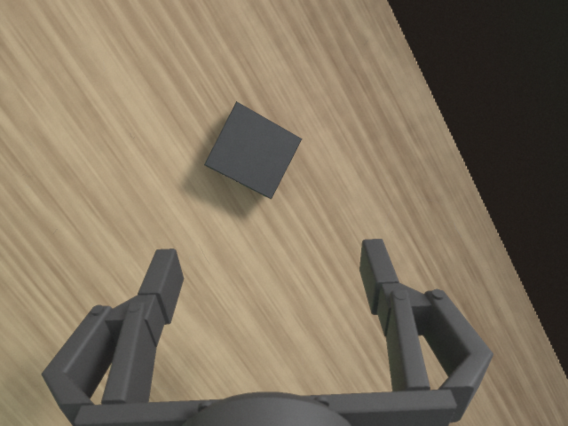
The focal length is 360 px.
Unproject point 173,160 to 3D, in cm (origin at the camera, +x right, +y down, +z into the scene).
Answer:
(-9.3, -4.4, 30.6)

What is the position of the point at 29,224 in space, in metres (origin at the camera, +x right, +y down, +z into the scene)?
(-0.201, 0.009, 0.288)

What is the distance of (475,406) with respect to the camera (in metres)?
0.403

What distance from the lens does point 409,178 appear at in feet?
1.161

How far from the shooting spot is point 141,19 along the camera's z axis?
0.946 feet

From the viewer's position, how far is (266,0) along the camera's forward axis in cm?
30.7

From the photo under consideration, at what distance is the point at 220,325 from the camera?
331 mm

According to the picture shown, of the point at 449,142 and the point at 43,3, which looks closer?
the point at 43,3

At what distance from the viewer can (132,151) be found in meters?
0.298

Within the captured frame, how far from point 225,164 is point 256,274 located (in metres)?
0.108

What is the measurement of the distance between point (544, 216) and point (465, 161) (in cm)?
21.4

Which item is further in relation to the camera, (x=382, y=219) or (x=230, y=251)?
(x=382, y=219)

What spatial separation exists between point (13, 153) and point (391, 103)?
32.0cm

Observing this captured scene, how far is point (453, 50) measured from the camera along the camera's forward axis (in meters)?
0.738

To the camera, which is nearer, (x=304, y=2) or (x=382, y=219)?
(x=304, y=2)

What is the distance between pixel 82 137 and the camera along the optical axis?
289mm

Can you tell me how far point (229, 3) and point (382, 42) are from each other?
14.0 cm
